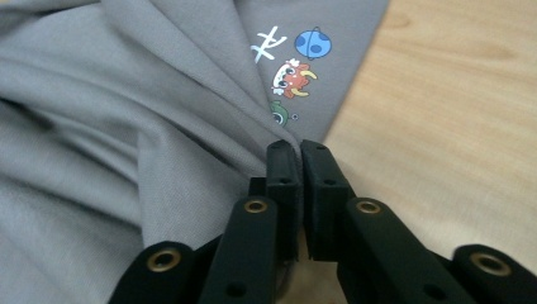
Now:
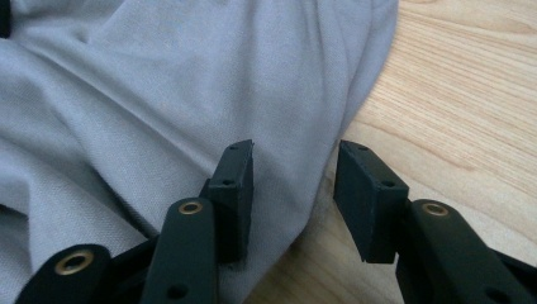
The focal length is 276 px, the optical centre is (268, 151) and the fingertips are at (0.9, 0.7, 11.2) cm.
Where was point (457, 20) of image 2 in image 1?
[432, 45]
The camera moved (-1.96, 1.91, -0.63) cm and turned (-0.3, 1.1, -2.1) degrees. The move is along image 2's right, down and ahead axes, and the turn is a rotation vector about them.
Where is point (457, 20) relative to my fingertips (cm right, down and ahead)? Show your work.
In image 1: (432, 45)
Lens distortion: small
Without the rotation = (432, 45) rotated by (0.3, -1.1, 2.1) degrees = (429, 50)
Parallax in y = 50 - 20 = 30 px
Pixels from centre = 50 - 151 = -101 px
Depth = (focal length · move down - pixels from centre · move ahead) / parallax = (276 · 1.91 - (-101) · (-0.63)) / 30 = (527.16 - 63.63) / 30 = 463.53 / 30 = 15.5 cm
Right of the camera ≈ 10.8 cm
Down from the camera ≈ -7.4 cm
Offset = (right, down, depth) - fingertips = (10.8, -7.4, 15.5) - (0.9, 0.7, 11.2) = (9.9, -8.1, 4.3) cm
Is that point where the fingertips would close? no
